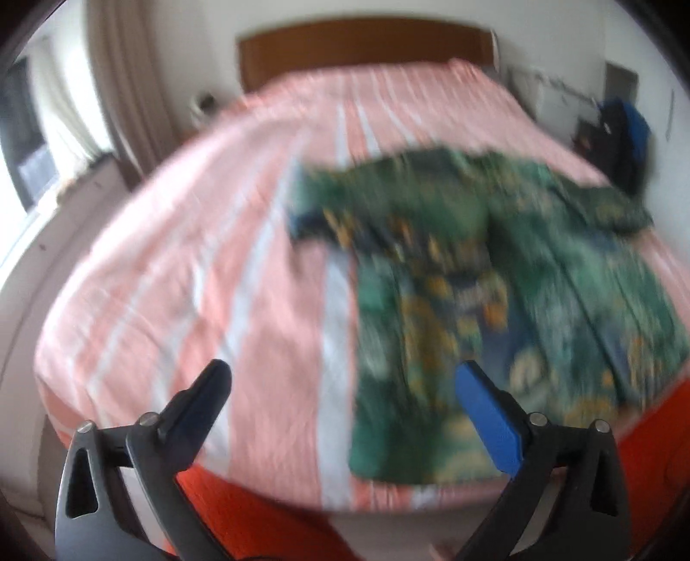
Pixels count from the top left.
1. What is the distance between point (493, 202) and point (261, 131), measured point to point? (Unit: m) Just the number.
0.723
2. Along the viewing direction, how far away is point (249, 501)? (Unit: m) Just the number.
0.143
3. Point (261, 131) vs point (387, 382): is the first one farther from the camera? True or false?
true
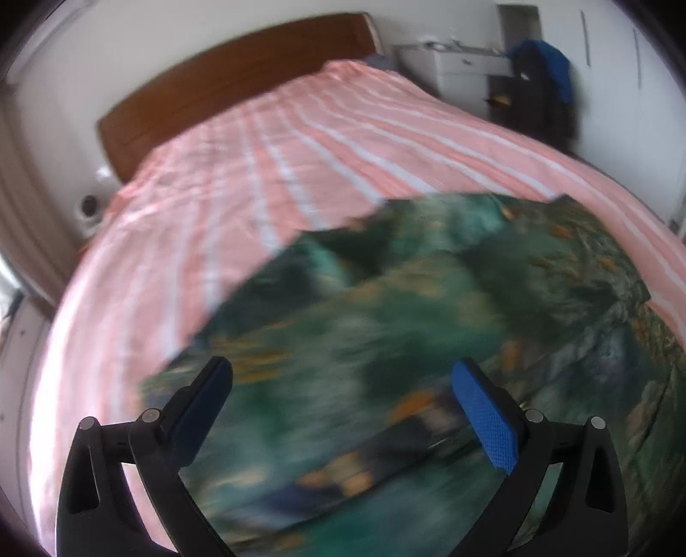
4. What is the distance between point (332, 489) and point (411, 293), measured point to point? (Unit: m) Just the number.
0.183
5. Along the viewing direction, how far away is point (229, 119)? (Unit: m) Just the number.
1.008
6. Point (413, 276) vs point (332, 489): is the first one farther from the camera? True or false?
true
